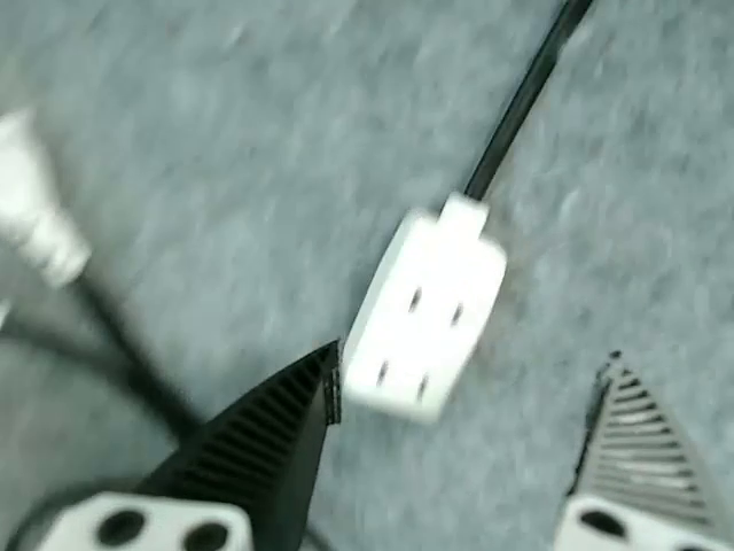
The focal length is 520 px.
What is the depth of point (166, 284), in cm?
15.3
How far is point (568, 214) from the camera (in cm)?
14.6
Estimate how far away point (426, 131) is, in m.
0.136
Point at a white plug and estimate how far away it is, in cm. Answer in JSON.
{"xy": [34, 231], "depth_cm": 14.6}
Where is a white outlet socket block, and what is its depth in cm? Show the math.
Pixel: (423, 308)
Endpoints: (371, 281), (483, 329)
Apparent size = √((483 − 371)² + (329 − 281)²) = 122 px
True size ≈ 3.5 cm
Distance = focal length × true size / apparent size = 520 × 3.5 / 122 = 14.9 cm
